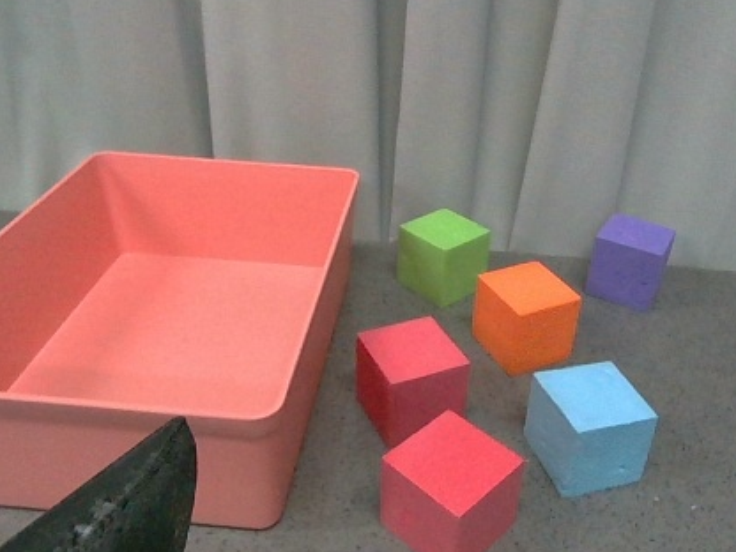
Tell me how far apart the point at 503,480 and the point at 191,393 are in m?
0.253

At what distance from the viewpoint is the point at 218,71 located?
0.692 meters

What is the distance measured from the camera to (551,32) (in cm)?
63.5

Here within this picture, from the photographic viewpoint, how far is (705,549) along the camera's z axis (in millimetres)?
407

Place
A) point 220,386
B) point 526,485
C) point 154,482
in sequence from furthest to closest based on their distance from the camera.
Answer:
point 220,386 > point 526,485 > point 154,482

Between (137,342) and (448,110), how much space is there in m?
0.342

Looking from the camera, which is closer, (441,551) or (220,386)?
(441,551)

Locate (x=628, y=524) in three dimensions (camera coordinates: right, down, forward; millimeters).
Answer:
(164, 156, 423)

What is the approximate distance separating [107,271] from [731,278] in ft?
1.998

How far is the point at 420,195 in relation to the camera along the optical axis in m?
0.711

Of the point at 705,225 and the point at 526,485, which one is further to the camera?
the point at 705,225

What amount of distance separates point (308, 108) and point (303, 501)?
39.2 cm

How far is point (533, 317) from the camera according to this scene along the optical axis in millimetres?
524

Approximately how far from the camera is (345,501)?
1.447 feet

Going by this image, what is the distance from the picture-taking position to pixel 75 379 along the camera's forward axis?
0.541 meters

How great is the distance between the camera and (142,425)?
0.373 metres

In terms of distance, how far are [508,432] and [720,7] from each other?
1.331 feet

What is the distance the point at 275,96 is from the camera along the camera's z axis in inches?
27.29

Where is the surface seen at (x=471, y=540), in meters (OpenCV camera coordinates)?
(0.058, 0.148, 0.384)

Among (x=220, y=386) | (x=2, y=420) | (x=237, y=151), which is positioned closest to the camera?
(x=2, y=420)

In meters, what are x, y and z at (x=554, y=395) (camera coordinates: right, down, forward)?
(0.120, 0.077, 0.443)

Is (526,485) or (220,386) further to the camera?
(220,386)

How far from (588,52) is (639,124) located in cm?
9.6
